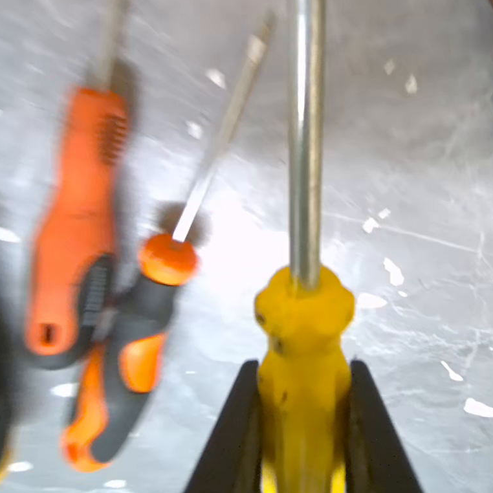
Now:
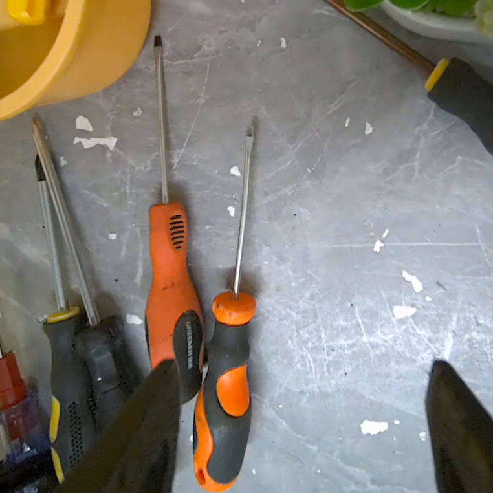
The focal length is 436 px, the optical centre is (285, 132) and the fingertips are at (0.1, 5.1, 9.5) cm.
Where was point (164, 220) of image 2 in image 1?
[94, 118]
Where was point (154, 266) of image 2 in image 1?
[63, 179]
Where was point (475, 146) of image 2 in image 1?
out of view
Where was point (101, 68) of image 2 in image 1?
out of view
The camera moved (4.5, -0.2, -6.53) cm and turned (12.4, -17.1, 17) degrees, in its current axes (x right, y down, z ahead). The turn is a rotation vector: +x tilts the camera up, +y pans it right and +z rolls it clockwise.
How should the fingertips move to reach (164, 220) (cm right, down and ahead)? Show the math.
In image 1: (94, 118)
Lens distortion: small
Without the rotation = (94, 118) rotated by (-12.4, 17.1, -17) degrees = (248, 245)
Shift in x = 248 - 164 = 84 px
Pixels from centre = 248 - 285 = -37 px
Depth = (focal length * move right - pixels from centre * move ahead) / shift = (436 * 4.5 - (-37) * (-6.53)) / 84 = (1962 - 241.61) / 84 = 1720.39 / 84 = 20.5 cm
Right of the camera: about -5.7 cm
Down from the camera: about 3.9 cm
From the fingertips = (right, down, depth) - fingertips = (-5.7, 3.9, 20.5) - (0.1, 5.1, 9.5) = (-5.8, -1.2, 11.0) cm
Between the fingers? no
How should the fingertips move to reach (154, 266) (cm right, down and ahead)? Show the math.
In image 1: (63, 179)
Lens distortion: small
Without the rotation = (63, 179) rotated by (-12.4, 17.1, -17) degrees = (235, 312)
Shift in x = 235 - 154 = 81 px
Pixels from centre = 235 - 285 = -50 px
Depth = (focal length * move right - pixels from centre * move ahead) / shift = (436 * 4.5 - (-50) * (-6.53)) / 81 = (1962 - 326.5) / 81 = 1635.5 / 81 = 20.2 cm
Right of the camera: about -6.1 cm
Down from the camera: about 5.8 cm
From the fingertips = (right, down, depth) - fingertips = (-6.1, 5.8, 20.2) - (0.1, 5.1, 9.5) = (-6.2, 0.7, 10.7) cm
Between the fingers? no
